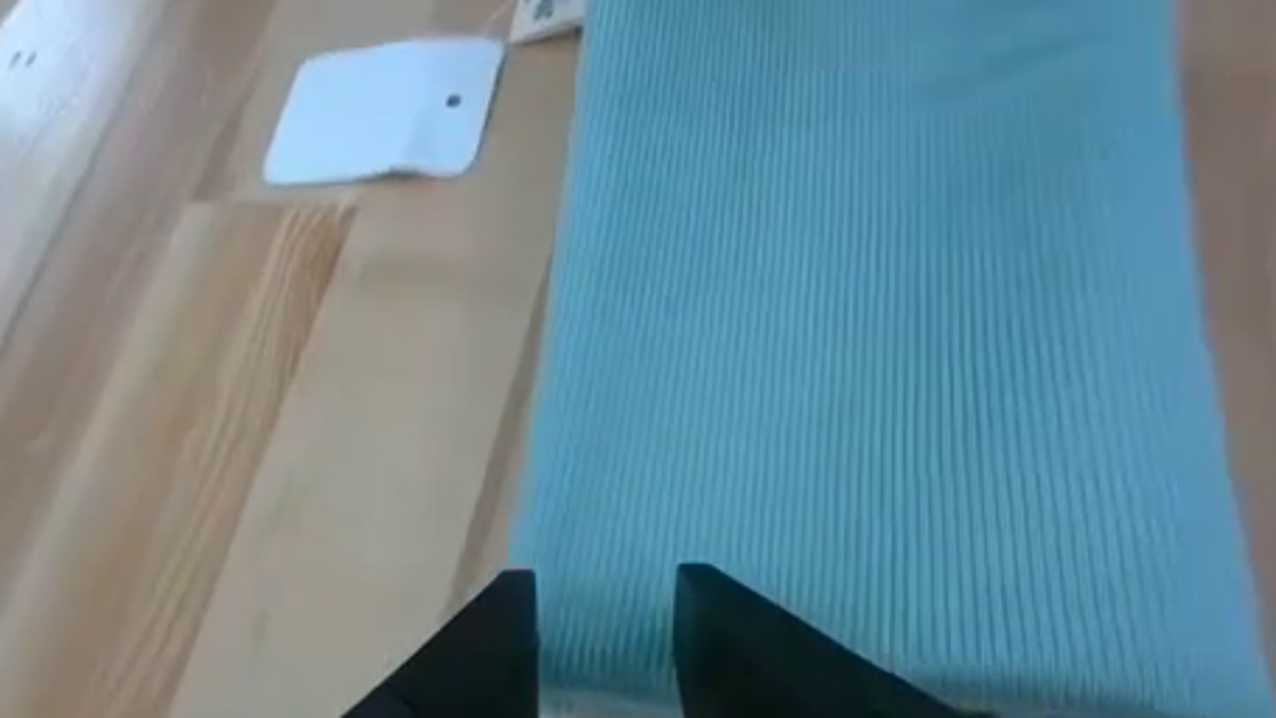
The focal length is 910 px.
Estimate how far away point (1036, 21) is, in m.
0.14
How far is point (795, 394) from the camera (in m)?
0.13
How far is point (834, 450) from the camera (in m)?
0.13
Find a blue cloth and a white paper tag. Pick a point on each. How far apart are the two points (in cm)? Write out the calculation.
Blue cloth: pixel (879, 399), depth ≈ 12.9 cm
White paper tag: pixel (385, 107), depth ≈ 19.1 cm
Offset across the image ≈ 10.2 cm
Depth offset = 19.1 - 12.9 = 6.2 cm
Distance = sqrt(offset across the image^2 + depth offset^2) = sqrt(10.2^2 + 6.2^2) = 11.9 cm
